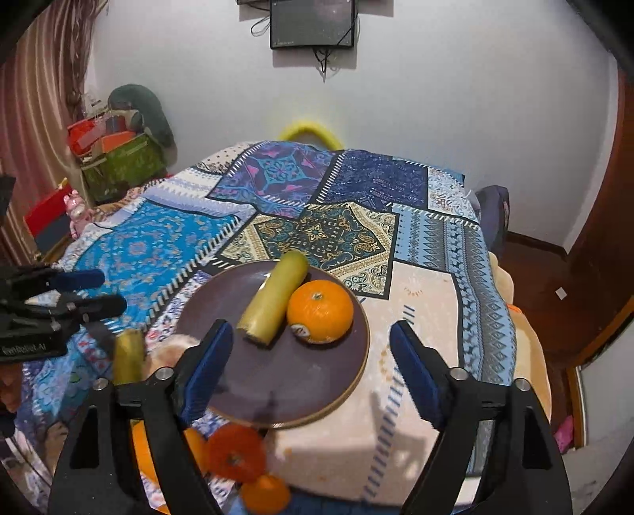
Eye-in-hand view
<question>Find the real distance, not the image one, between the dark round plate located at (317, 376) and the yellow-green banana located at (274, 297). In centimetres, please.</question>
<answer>8.5</answer>
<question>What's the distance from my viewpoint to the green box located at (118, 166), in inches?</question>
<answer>39.4</answer>
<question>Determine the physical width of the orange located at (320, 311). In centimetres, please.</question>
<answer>6.2</answer>
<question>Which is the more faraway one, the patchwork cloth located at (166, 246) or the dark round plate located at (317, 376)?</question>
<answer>patchwork cloth</answer>
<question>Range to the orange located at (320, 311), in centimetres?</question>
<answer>21.1</answer>
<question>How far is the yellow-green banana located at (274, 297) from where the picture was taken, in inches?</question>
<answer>9.1</answer>
